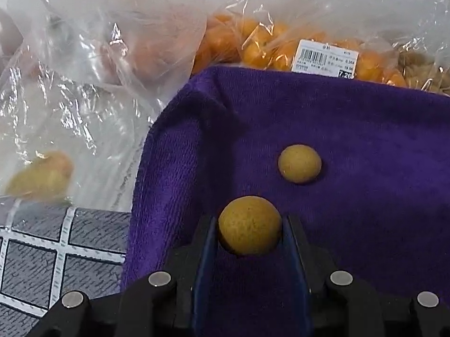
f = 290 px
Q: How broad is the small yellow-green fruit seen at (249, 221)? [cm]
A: About 2.5 cm.
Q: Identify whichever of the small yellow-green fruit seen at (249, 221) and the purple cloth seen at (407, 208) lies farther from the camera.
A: The purple cloth.
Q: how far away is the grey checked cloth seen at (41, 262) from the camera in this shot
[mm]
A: About 121 mm.
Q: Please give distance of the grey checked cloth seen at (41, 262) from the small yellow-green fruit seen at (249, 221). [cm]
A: About 11.9 cm.
